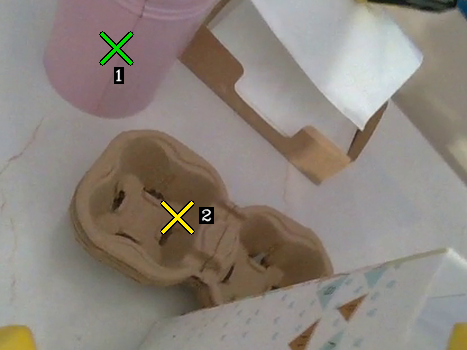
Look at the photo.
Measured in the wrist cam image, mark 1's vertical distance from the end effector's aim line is 22mm up.
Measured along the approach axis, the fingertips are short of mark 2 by 250mm.
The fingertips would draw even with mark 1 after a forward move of 255mm.
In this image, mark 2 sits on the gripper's left.
